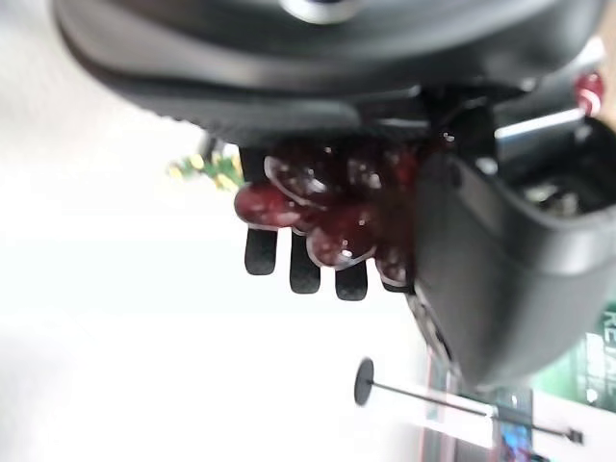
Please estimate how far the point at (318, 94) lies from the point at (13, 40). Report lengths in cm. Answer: 64.1 cm.
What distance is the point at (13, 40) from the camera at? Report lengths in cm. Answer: 41.6 cm.
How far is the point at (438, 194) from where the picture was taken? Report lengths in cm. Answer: 5.8 cm.
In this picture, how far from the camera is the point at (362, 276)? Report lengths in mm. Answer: 116 mm.
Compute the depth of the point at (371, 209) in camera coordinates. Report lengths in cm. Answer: 8.3 cm.
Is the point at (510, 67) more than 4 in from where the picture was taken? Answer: No.
